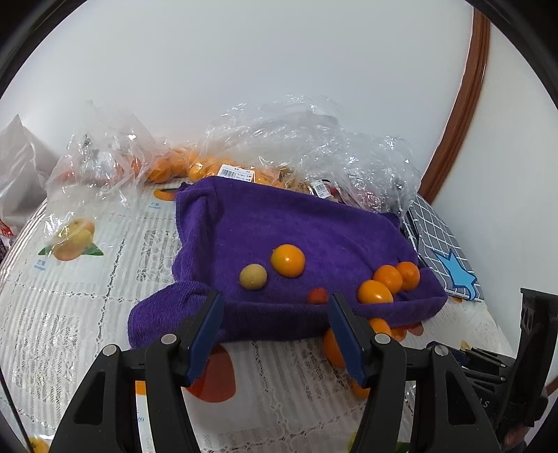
The photo places the surface at x=356, y=83 at a depth of 36.1 centimeters.
Looking through the camera, the surface at x=107, y=237 is about 17.9 centimeters away.
The distance separating the purple towel at x=296, y=223 and the surface at x=356, y=83 is roughly 36.6 centimeters.
A straight line from the surface at x=132, y=246 to the surface at x=272, y=267 would be 15.0 centimeters long.
The surface at x=234, y=159 is more remote from the camera than the surface at x=272, y=267 by 12.4 centimeters.
The estimated depth of the purple towel at x=296, y=223 from the camera is 31.4 centimeters.
The camera depth at the surface at x=350, y=311 is 9.9 centimeters.
